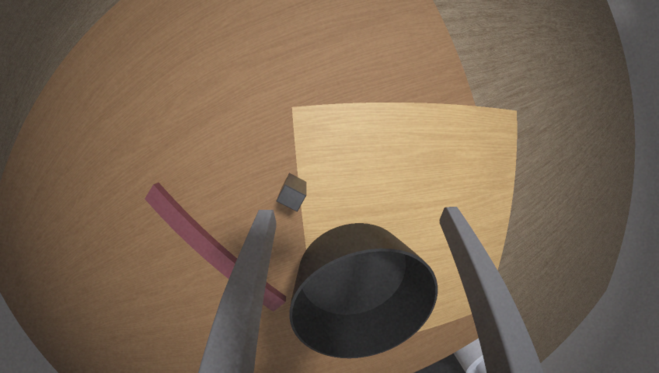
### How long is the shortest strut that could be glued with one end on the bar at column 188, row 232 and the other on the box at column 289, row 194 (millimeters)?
97

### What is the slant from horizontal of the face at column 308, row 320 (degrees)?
84

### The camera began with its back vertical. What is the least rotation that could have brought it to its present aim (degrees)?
75

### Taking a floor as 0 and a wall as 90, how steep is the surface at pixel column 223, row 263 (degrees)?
0

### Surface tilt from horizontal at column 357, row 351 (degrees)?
86

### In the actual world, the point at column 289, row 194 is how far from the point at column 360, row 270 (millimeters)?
132

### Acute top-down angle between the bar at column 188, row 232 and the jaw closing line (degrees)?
47

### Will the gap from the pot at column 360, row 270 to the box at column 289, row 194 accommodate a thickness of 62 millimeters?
No

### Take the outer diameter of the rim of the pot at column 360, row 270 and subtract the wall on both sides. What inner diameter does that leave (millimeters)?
135

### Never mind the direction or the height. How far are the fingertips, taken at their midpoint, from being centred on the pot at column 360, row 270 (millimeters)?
118

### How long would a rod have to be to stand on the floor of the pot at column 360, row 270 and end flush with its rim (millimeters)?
64

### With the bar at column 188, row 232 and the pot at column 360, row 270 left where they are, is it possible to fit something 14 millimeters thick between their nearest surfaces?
Yes

